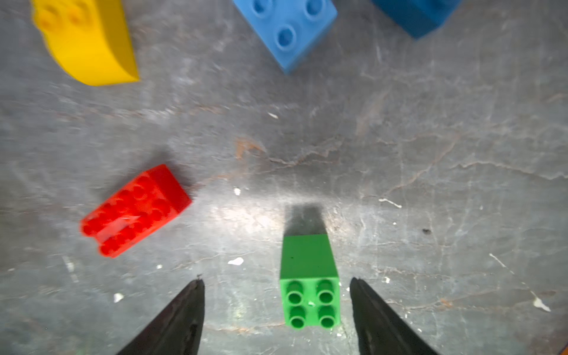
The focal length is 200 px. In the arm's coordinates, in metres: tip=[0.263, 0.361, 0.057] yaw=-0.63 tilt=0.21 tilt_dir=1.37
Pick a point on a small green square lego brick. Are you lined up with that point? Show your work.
Small green square lego brick: at (308, 271)
Spot straight below the gripper: (283, 259)
Gap right in the picture: about 0.014 m
Gap up in the picture: about -0.002 m
Picture right, in the arm's axes = (cos(yaw), sin(yaw)) = (cos(-0.63), sin(-0.63)) = (0.808, -0.589)
Picture up, in the arm's axes = (-sin(yaw), cos(yaw)) = (0.589, 0.808)
Move = gap right * picture right + gap up * picture up = 0.014 * (0.808, -0.589) + (-0.002) * (0.589, 0.808) = (0.010, -0.010) m
New position = tip + move = (0.263, 0.361) + (0.010, -0.010) = (0.273, 0.351) m
Distance to move = sqrt(0.010^2 + (-0.010)^2) = 0.014 m
Lined up (within 0.02 m)? 0.014 < 0.02, so yes
